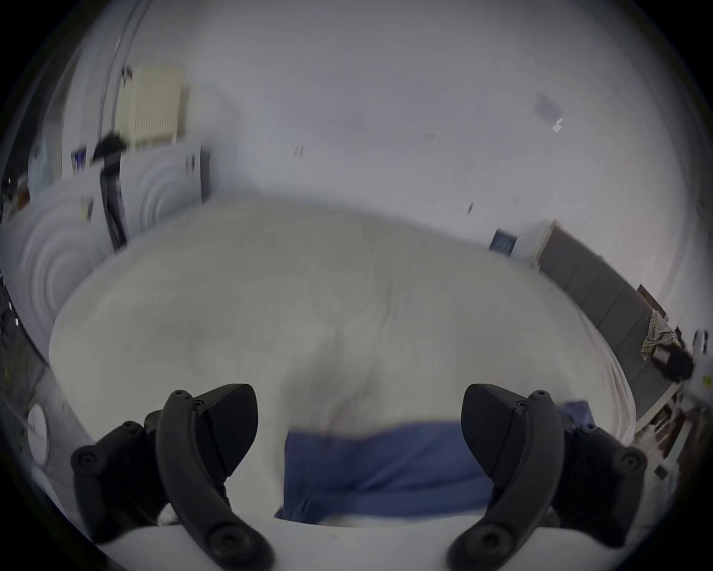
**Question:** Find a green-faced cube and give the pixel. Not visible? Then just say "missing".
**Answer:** missing

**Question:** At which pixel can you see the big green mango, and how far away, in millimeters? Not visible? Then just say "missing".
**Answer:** missing

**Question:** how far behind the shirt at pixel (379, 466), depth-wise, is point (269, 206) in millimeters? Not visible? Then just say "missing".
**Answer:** around 686 mm

